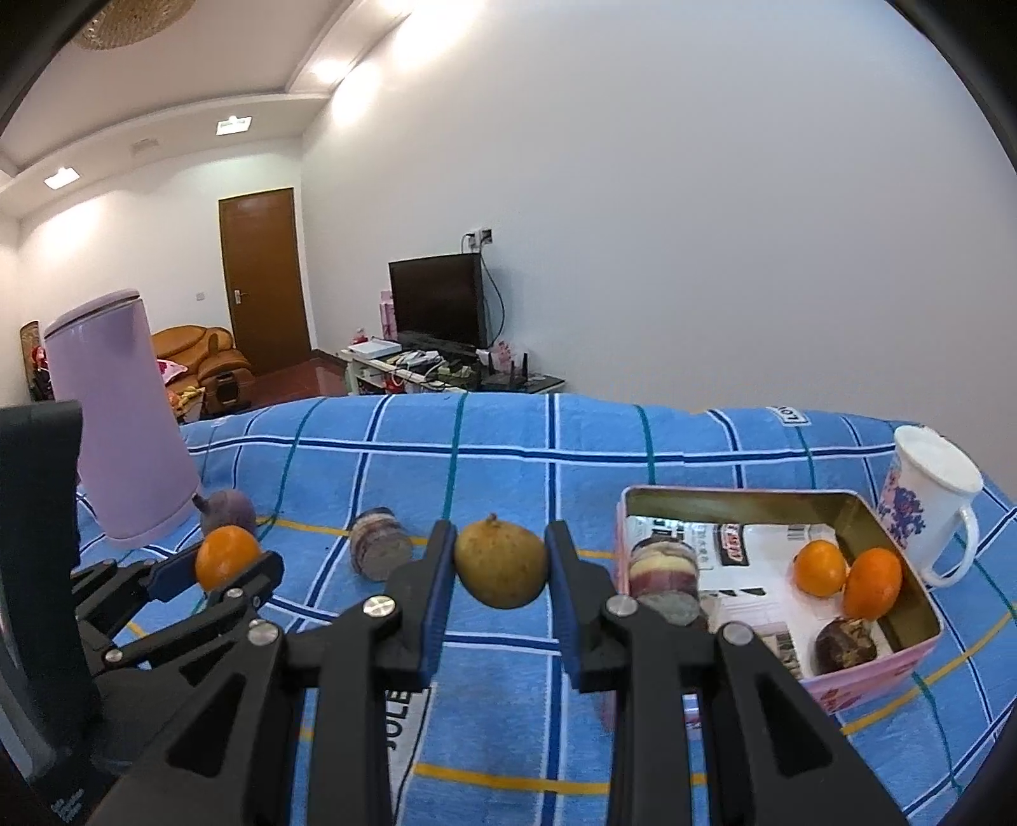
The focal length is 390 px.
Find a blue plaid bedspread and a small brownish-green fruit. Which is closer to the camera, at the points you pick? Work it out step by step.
Blue plaid bedspread: pixel (503, 744), depth ≈ 13.2 cm
Small brownish-green fruit: pixel (499, 560), depth ≈ 9.9 cm
Depths: 9.9 < 13.2
Closer: small brownish-green fruit
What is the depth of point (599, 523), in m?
0.271
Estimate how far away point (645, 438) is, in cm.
29.4
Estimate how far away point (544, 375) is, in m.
1.697
